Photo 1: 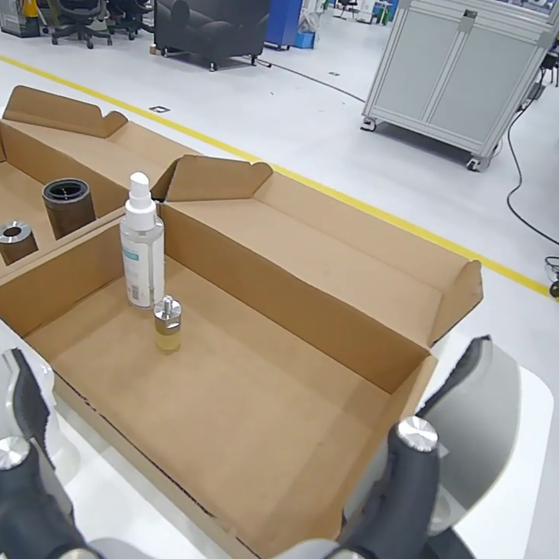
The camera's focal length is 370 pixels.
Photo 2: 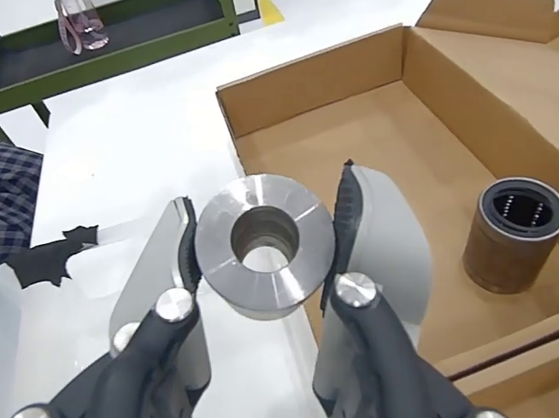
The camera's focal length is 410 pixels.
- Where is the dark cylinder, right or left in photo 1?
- Left.
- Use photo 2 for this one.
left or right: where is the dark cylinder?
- Right.
